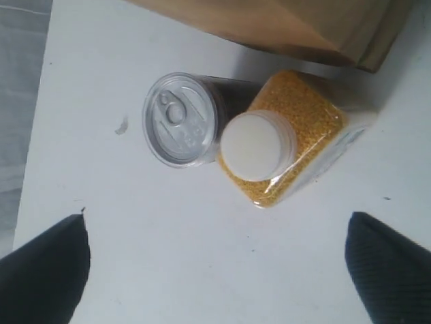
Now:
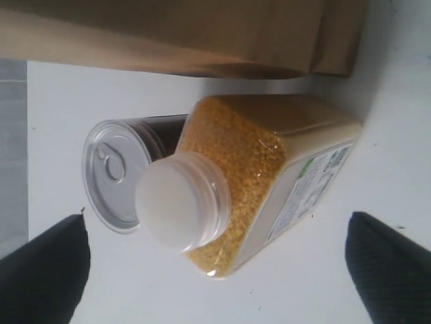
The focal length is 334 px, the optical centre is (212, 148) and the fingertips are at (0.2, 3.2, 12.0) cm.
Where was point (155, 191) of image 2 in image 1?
[242, 134]
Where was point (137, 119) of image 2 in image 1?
[199, 76]
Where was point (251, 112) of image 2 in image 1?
[317, 87]
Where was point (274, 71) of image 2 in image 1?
[335, 58]
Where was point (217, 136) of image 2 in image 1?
[290, 102]
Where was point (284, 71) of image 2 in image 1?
[342, 60]
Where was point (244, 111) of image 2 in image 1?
[314, 86]
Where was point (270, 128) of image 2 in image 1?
[333, 103]
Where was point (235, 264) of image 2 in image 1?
[279, 199]
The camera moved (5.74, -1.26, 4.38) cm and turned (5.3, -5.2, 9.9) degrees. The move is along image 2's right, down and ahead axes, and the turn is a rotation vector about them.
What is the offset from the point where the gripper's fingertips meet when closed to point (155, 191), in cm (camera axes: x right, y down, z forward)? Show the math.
Match in image 1: (242, 134)
Lens distortion: small
Without the rotation = (242, 134) rotated by (-5.3, 5.2, -9.9) degrees = (273, 157)
Disparity in x = 273 - 155 = 118 px
Pixels from centre = 273 - 212 = 61 px
Depth = (focal length × move right - pixels from centre × move ahead) / disparity = (334 × 5.74 - 61 × 4.38) / 118 = (1917.16 - 267.18) / 118 = 1649.98 / 118 = 14.0 cm
Right of the camera = (x - centre x) × depth / focal length = (155 - 212) × 14.0 / 334 = -2.4 cm
Down from the camera = (y - centre y) × depth / focal length = (191 - 148) × 14.0 / 334 = 1.8 cm
From the fingertips = (right, down, depth) - fingertips = (-2.4, 1.8, 14.0) - (0.2, 3.2, 12.0) = (-2.6, -1.4, 2.0) cm
Would the fingertips close on that exact spot? no
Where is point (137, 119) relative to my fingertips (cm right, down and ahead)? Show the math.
Match in image 1: (199, 76)
Lens distortion: small
Without the rotation = (199, 76) rotated by (-5.3, 5.2, -9.9) degrees = (220, 108)
Disparity in x = 220 - 137 = 83 px
Pixels from centre = 220 - 212 = 8 px
Depth = (focal length × move right - pixels from centre × move ahead) / disparity = (334 × 5.74 - 8 × 4.38) / 83 = (1917.16 - 35.04) / 83 = 1882.12 / 83 = 22.7 cm
Right of the camera = (x - centre x) × depth / focal length = (137 - 212) × 22.7 / 334 = -5.1 cm
Down from the camera = (y - centre y) × depth / focal length = (119 - 148) × 22.7 / 334 = -2.0 cm
From the fingertips = (right, down, depth) - fingertips = (-5.1, -2.0, 22.7) - (0.2, 3.2, 12.0) = (-5.3, -5.2, 10.7) cm
Would the fingertips close on that exact spot? no
